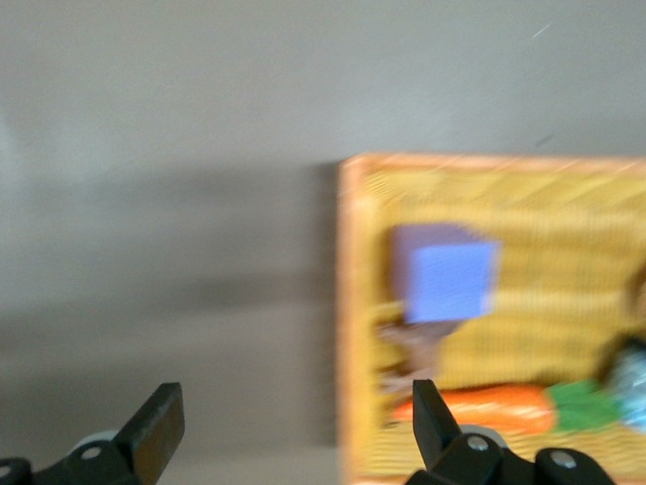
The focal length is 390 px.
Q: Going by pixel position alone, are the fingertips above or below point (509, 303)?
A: Below.
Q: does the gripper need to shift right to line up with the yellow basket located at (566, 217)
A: Yes.
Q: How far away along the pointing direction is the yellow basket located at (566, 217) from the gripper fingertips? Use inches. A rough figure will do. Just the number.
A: 8
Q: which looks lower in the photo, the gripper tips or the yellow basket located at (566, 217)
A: The gripper tips.
